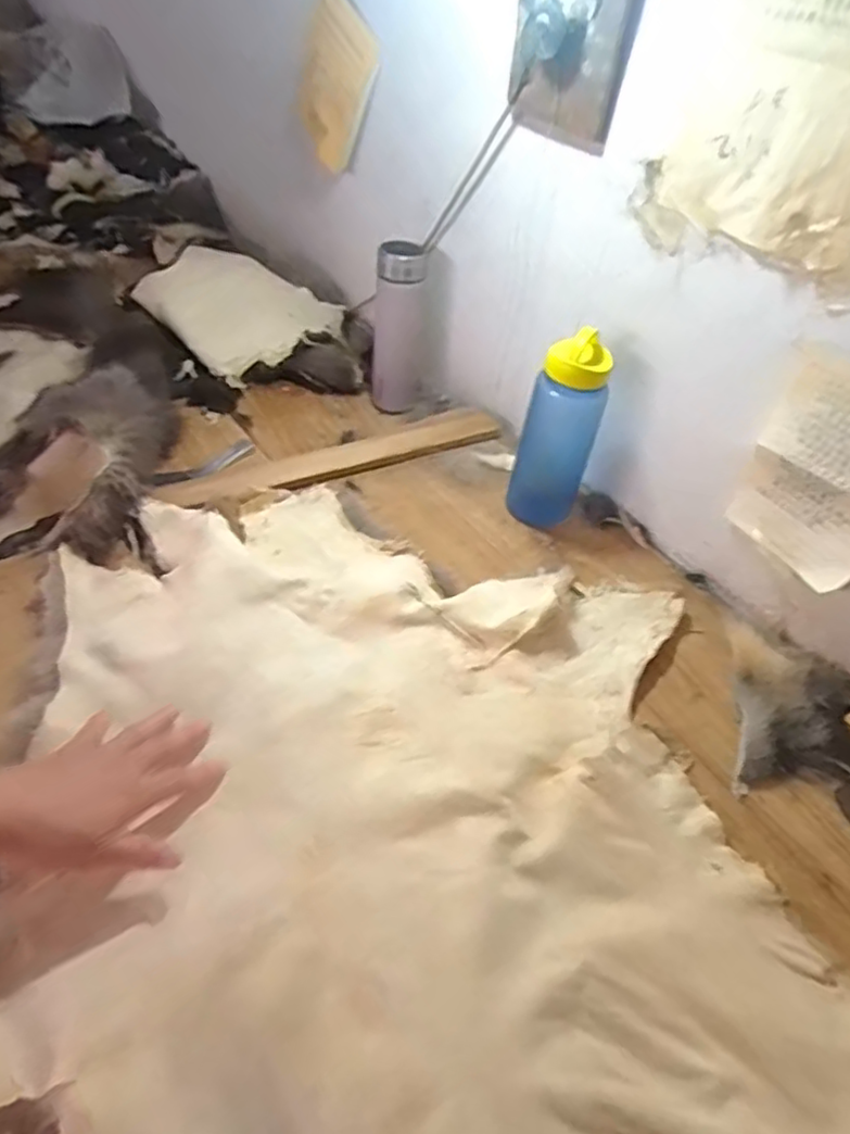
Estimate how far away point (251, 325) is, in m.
1.032
